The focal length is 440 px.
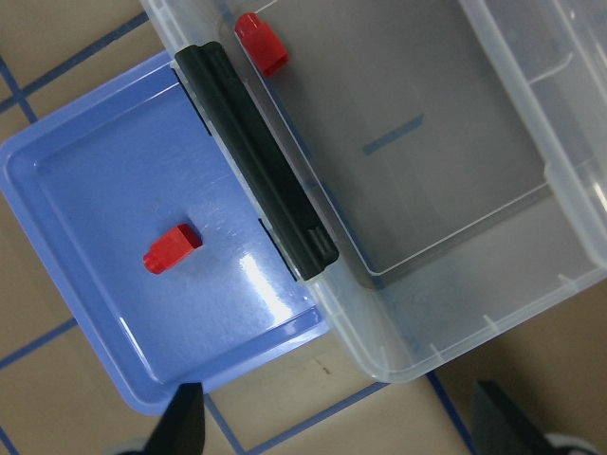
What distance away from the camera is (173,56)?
30.4cm

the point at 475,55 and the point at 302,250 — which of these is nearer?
the point at 302,250

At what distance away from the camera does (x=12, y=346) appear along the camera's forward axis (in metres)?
0.507

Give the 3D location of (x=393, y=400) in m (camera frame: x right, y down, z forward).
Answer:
(0.098, 0.199, 0.502)

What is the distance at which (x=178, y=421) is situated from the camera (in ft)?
0.391

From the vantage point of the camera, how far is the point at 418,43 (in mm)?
455

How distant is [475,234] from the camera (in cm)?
47.6

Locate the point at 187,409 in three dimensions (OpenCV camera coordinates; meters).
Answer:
(-0.035, 0.052, 0.126)

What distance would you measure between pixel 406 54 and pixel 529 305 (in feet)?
0.926

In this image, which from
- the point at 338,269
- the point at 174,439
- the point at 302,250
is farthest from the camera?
the point at 338,269

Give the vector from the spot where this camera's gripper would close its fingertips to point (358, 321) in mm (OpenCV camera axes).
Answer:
(26, 12, 167)

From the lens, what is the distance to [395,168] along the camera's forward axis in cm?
46.9

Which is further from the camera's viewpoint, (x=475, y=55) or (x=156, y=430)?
(x=475, y=55)

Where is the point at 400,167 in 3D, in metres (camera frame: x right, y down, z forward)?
(0.100, -0.064, 0.469)

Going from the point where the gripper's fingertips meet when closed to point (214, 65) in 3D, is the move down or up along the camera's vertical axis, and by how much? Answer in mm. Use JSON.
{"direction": "up", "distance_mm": 169}

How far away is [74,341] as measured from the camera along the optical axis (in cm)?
50.3

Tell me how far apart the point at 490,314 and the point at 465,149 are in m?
0.206

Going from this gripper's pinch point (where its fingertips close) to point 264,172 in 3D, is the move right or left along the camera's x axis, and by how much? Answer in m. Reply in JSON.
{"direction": "left", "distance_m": 0.042}

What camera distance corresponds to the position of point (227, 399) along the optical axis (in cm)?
50.6

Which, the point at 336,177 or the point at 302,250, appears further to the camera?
the point at 336,177

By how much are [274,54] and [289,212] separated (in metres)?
0.201

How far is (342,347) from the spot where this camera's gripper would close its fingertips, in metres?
0.162

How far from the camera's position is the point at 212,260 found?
0.488 meters

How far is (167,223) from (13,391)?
0.906 feet

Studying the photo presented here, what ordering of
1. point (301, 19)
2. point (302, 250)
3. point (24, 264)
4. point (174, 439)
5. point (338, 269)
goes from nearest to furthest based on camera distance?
point (174, 439) < point (302, 250) < point (338, 269) < point (301, 19) < point (24, 264)

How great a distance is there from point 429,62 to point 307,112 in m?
0.136

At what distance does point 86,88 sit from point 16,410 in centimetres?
38.5
